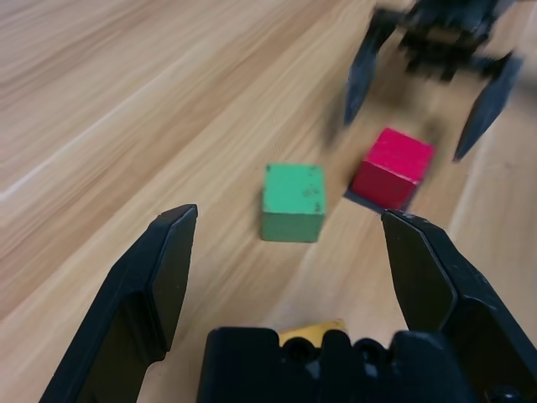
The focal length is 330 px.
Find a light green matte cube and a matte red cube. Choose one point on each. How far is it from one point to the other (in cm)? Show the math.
Light green matte cube: at (294, 192), depth ≈ 20.8 cm
Matte red cube: at (394, 167), depth ≈ 22.3 cm
Gap across the image ≈ 7.1 cm
Depth gap = 22.3 - 20.8 = 1.5 cm
Total distance = √(gap across the image² + depth gap²) = √(7.1² + 1.5²) = 7.3 cm
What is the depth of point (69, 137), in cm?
28.5
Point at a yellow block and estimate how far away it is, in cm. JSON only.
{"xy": [314, 332], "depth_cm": 16.1}
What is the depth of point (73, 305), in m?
0.20
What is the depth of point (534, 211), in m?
0.25
